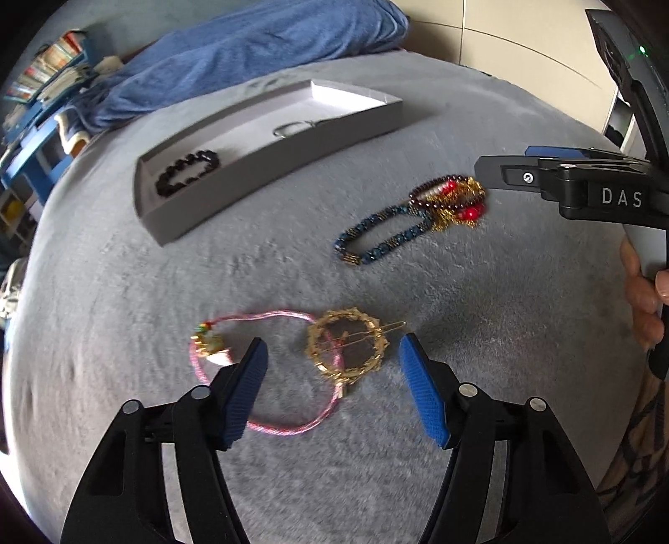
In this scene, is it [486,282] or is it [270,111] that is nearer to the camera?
[486,282]

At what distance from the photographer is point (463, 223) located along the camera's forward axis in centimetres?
16.9

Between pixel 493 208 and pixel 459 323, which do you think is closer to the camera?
pixel 459 323

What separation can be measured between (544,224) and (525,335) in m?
0.115

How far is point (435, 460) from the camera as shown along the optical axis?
3.49 inches

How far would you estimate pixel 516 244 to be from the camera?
0.154m

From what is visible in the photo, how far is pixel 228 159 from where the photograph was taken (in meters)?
0.250

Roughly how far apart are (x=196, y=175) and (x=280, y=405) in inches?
8.86

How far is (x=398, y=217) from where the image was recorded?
17.7 cm

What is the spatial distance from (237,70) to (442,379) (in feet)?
3.159

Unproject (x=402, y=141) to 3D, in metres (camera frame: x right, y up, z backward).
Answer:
(0.073, 0.144, -0.242)

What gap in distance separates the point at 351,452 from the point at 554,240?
0.694 feet

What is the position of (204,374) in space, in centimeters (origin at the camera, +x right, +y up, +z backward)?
(-7.2, -5.4, -12.3)

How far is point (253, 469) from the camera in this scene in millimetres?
93

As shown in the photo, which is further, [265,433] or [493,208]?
[493,208]

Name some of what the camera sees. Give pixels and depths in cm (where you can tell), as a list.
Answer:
- gold ring brooch [346, 349]
- silver bangle [289, 127]
- grey tray [234, 184]: 18.7 cm
- pink cord bracelet [267, 372]
- black bead bracelet [188, 173]

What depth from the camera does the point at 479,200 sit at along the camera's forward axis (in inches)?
7.03

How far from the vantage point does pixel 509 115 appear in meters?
0.313
